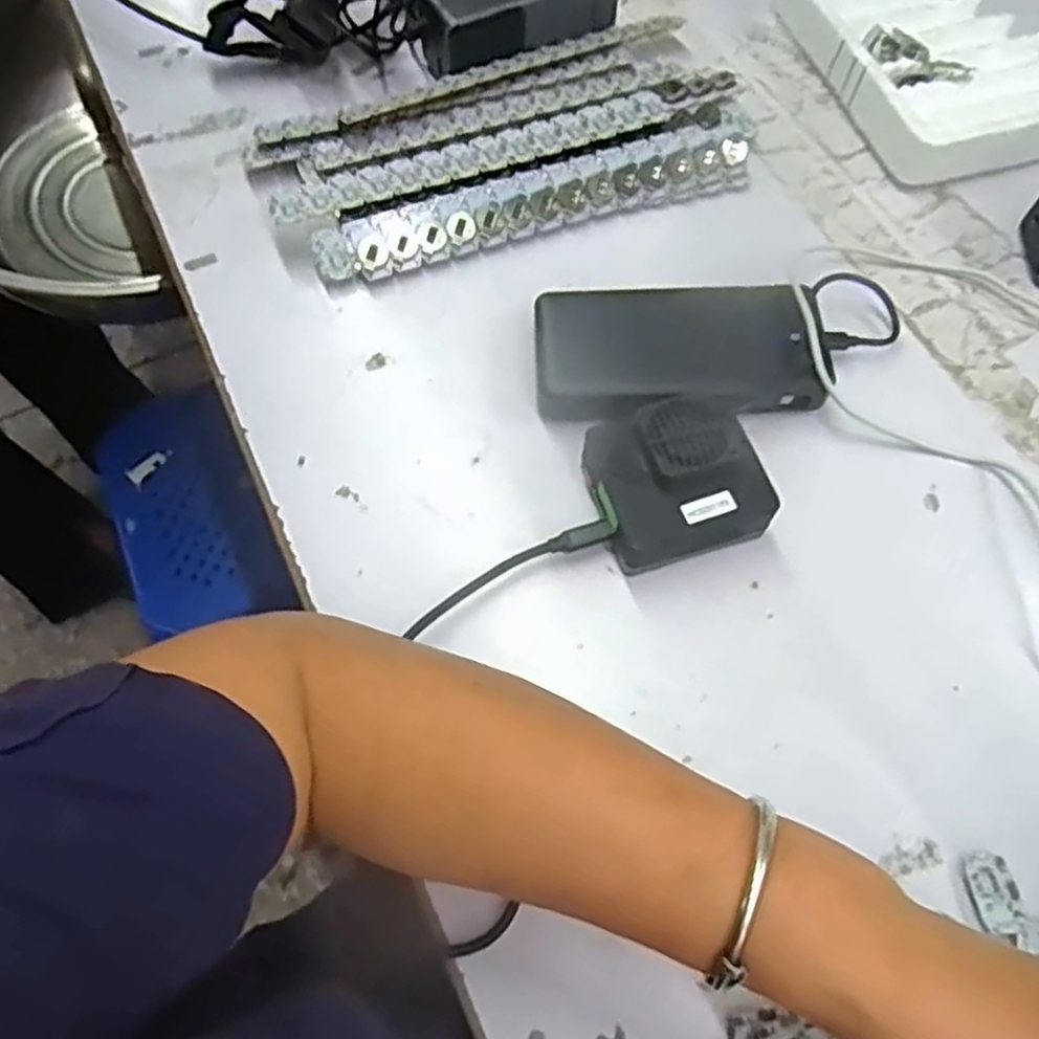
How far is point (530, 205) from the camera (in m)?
0.480
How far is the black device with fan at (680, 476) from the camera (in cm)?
39.3
